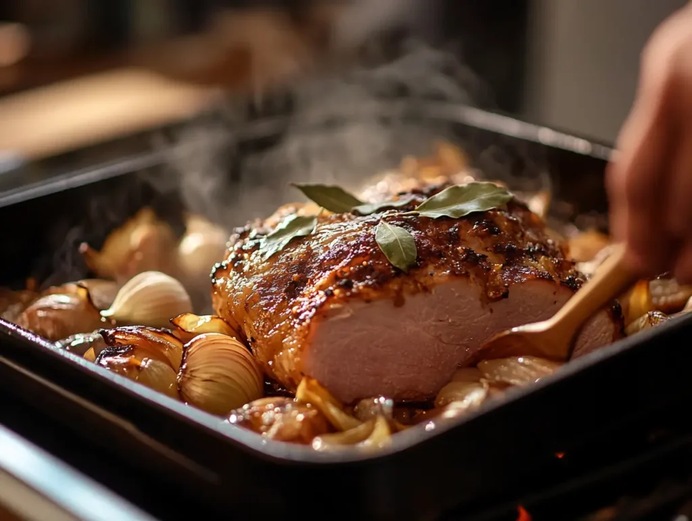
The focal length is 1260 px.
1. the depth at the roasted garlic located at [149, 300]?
62.2cm
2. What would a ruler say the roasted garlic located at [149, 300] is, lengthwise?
4.3cm
